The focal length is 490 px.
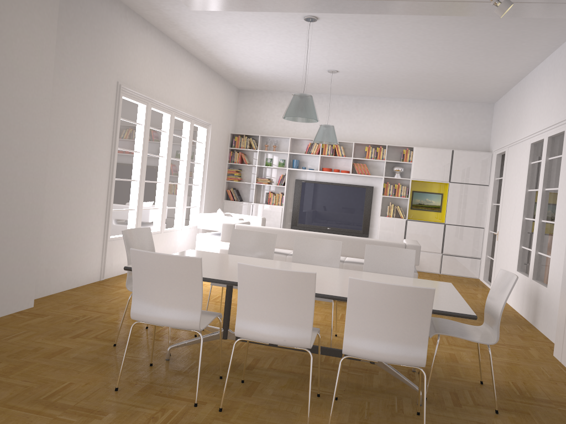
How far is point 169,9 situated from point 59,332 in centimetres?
411

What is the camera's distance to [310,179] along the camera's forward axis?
1053 cm

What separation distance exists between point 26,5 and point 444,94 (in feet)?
24.3

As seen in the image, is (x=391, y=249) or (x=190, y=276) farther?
(x=391, y=249)

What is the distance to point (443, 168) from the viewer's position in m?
9.69

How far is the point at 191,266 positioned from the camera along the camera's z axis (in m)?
2.97

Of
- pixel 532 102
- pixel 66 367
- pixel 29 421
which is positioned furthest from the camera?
pixel 532 102

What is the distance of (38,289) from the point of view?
5104mm

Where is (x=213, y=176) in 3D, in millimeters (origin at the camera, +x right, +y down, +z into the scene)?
(-1400, -501, 9889)

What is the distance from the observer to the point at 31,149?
454 centimetres

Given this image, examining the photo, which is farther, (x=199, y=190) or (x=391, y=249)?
(x=199, y=190)

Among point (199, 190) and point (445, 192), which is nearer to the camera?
point (199, 190)

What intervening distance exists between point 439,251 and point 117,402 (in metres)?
7.89

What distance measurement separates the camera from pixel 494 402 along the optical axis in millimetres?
3343

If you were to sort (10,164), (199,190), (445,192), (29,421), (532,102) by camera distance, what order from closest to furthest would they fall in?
(29,421) < (10,164) < (532,102) < (199,190) < (445,192)

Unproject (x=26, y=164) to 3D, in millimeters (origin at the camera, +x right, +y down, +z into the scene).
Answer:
(-2356, -345, 4508)

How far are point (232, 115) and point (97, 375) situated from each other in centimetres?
792

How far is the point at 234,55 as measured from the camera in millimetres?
8086

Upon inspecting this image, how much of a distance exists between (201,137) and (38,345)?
5887 mm

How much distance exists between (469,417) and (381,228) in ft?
22.3

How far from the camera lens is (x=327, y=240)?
4.87 m

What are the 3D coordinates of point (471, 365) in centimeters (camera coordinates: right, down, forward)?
(166, 144, 432)

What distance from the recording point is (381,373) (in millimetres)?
3896
